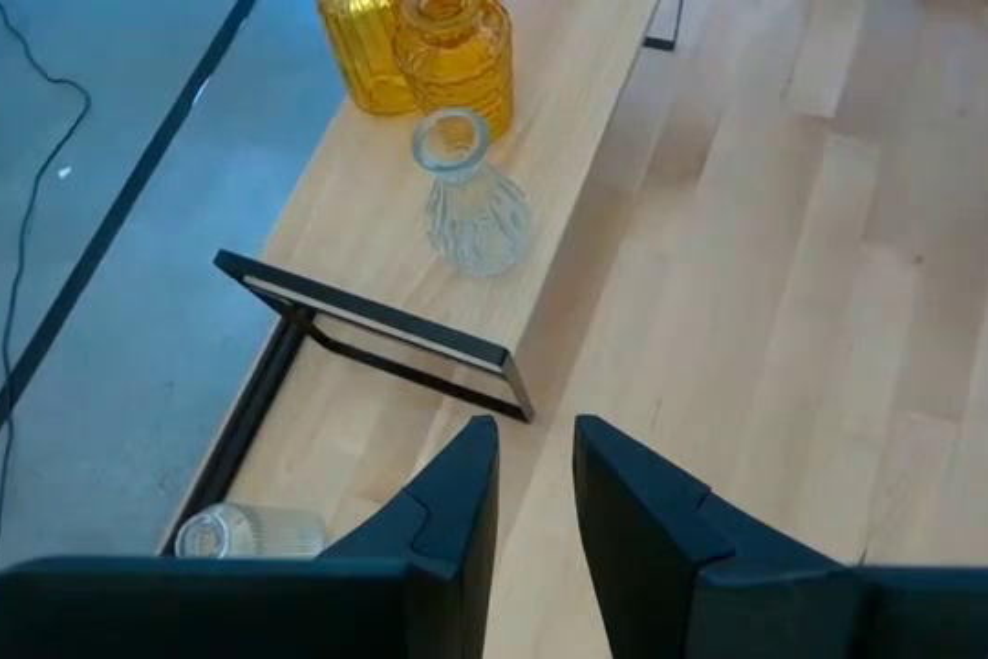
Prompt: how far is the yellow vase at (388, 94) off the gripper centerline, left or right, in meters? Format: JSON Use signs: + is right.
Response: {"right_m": -0.072}

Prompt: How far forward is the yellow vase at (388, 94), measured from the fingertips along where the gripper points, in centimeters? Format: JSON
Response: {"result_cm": 33.9}

